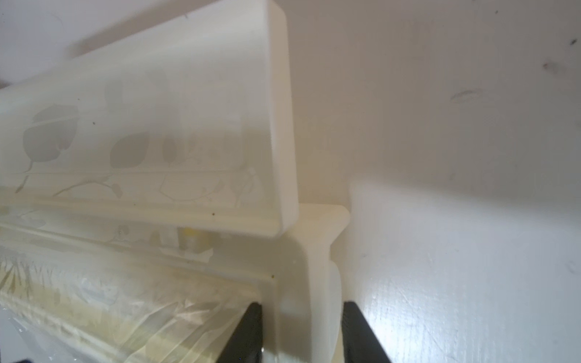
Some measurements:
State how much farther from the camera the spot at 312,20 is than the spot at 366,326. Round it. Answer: around 7 cm
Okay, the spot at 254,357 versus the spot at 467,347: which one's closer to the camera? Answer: the spot at 254,357
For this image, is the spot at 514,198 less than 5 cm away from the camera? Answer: no
